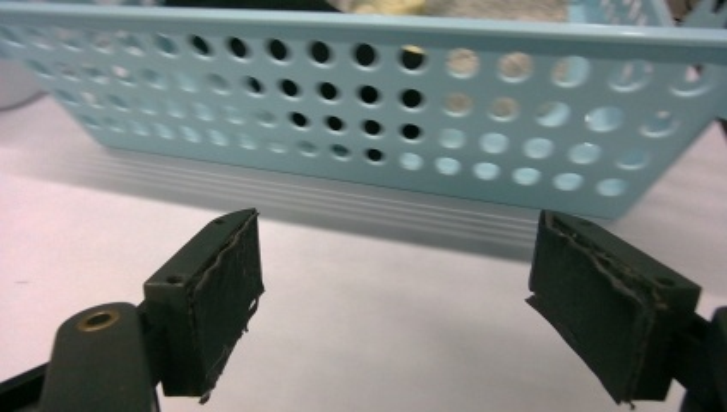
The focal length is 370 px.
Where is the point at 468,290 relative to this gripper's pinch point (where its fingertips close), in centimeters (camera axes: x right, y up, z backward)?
(3.1, -2.5, -2.5)

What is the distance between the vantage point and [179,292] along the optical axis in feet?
0.20

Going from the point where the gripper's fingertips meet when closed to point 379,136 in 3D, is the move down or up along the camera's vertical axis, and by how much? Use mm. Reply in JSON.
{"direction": "up", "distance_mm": 34}

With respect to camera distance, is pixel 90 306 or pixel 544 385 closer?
pixel 544 385

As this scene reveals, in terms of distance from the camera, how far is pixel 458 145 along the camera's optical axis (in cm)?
13.9

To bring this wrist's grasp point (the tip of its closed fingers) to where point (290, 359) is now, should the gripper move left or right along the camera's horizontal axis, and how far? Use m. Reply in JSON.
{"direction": "left", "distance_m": 0.034}

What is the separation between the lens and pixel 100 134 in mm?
195

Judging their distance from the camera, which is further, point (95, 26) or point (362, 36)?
point (95, 26)

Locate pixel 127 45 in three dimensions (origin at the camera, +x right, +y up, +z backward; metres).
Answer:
(-0.088, 0.060, -0.138)

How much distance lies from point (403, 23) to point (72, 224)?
0.18 m

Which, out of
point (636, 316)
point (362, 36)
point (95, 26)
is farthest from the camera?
point (95, 26)

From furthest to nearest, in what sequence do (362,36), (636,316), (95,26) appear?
(95,26) > (362,36) > (636,316)

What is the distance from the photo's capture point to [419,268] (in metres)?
0.14

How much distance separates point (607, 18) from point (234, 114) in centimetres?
20.2

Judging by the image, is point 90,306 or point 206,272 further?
point 90,306

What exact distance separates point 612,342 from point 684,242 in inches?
4.09

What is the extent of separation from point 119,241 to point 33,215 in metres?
0.06

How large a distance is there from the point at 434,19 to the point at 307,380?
11.9 centimetres

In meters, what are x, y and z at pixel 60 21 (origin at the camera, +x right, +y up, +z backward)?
(-0.108, 0.066, -0.133)

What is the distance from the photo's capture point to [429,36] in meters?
0.11

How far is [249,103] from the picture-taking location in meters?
0.15

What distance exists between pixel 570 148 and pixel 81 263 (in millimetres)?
203

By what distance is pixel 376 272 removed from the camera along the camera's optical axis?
146 millimetres

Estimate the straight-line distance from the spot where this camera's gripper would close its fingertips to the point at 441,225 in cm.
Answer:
5.0

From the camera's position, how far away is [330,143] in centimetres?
15.5

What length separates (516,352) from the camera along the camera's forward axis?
0.12 metres

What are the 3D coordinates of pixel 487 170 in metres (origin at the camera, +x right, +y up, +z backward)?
(0.049, 0.014, -0.145)
